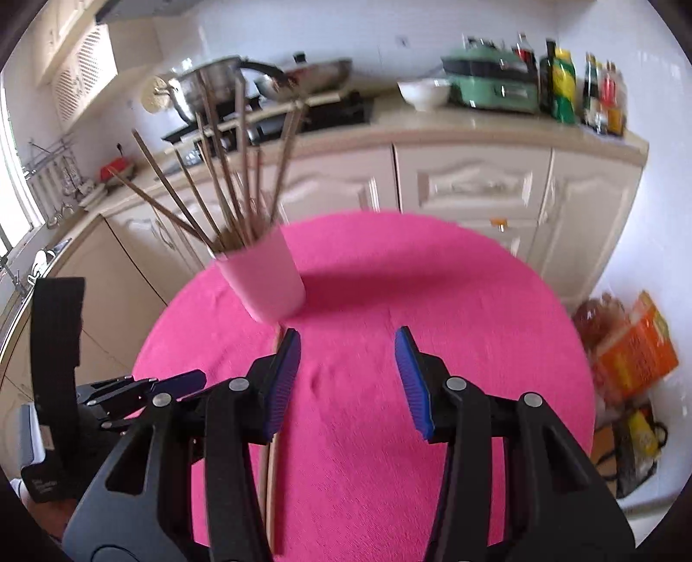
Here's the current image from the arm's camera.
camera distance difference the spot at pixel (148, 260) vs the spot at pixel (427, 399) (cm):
89
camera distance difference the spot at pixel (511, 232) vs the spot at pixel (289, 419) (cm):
44
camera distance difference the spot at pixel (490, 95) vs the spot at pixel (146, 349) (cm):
21
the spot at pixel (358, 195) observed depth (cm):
65
